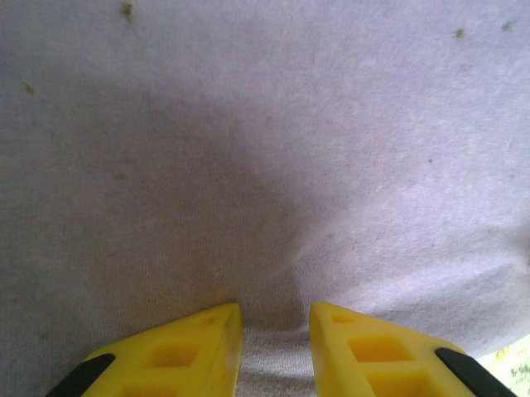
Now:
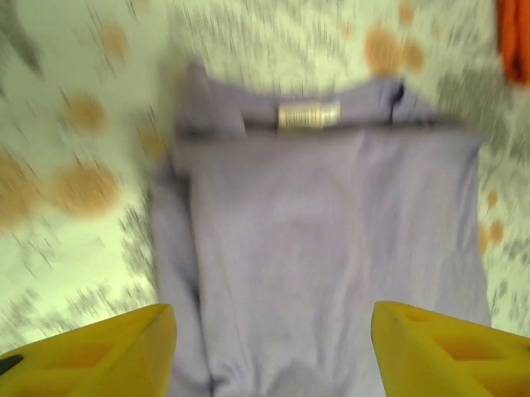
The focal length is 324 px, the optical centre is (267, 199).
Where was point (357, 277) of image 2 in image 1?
out of view
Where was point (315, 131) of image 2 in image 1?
out of view
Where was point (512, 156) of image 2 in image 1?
out of view
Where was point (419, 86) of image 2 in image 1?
out of view
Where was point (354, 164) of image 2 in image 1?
out of view
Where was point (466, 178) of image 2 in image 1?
out of view
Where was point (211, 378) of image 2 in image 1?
out of view
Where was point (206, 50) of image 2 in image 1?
out of view
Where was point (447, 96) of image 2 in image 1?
out of view
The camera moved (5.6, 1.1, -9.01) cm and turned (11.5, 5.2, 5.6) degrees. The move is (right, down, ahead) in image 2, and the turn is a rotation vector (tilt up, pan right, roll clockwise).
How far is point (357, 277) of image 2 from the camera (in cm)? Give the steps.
In image 1: out of view, so can't triangulate
Depth by eye ≈ 23.1 cm
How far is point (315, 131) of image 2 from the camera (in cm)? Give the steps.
In image 1: out of view, so can't triangulate
Depth by eye ≈ 23.1 cm
